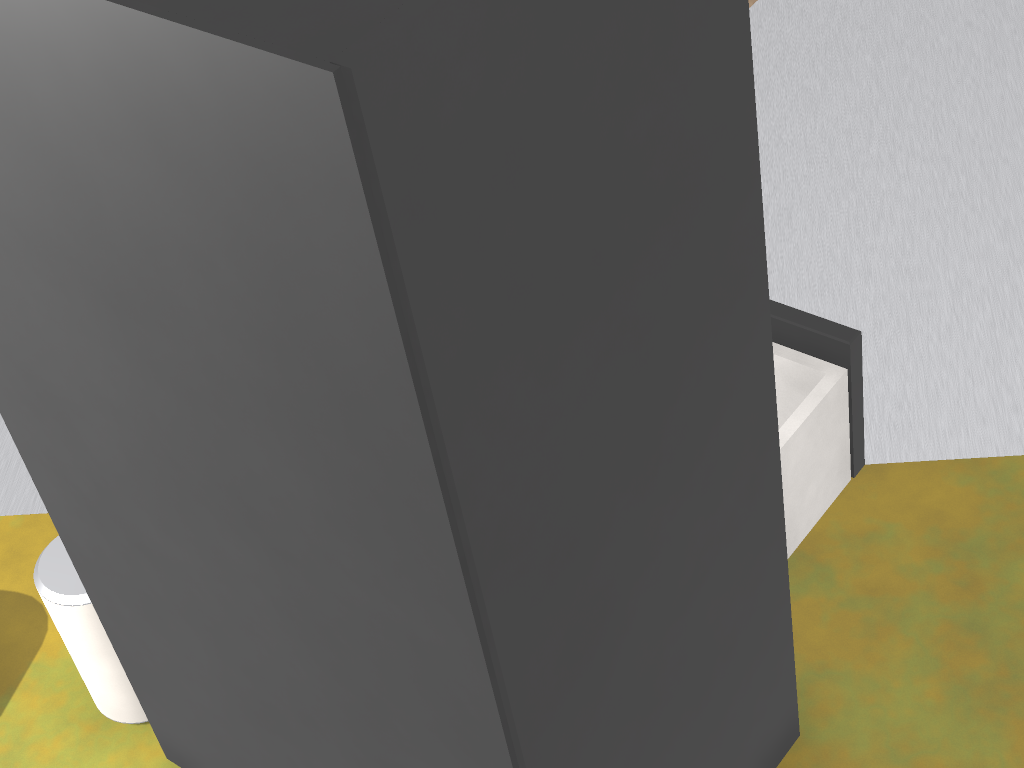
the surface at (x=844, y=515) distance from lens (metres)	1.132
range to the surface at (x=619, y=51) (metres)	0.630
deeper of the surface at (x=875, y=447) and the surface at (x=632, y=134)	surface at (x=875, y=447)
